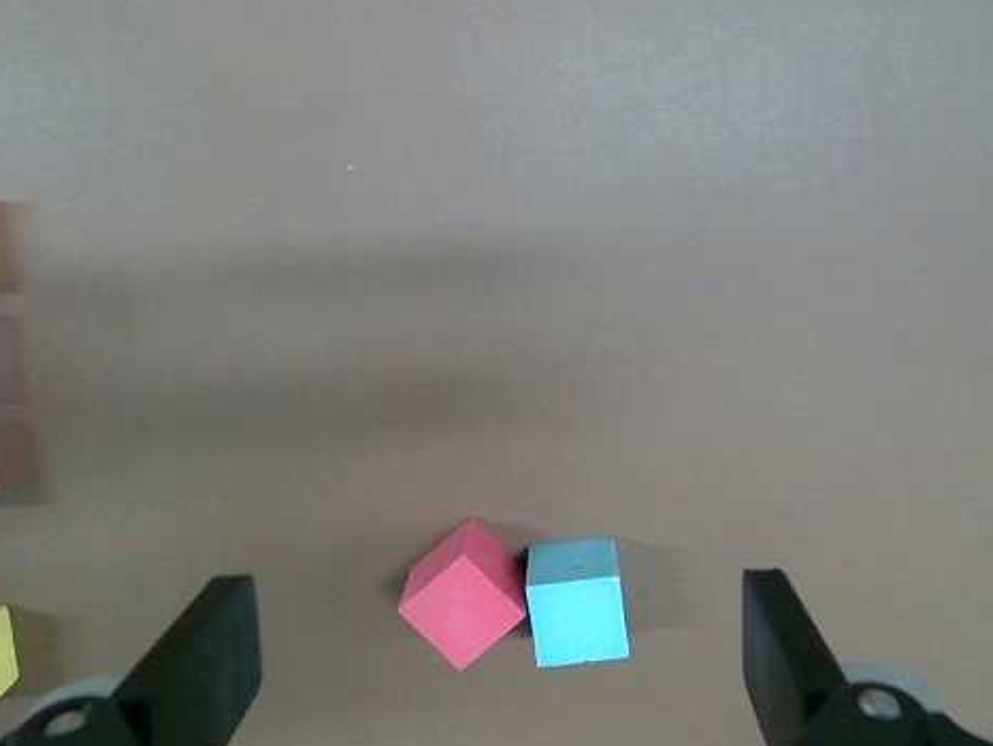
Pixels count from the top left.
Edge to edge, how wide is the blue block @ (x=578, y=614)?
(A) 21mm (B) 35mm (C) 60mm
C
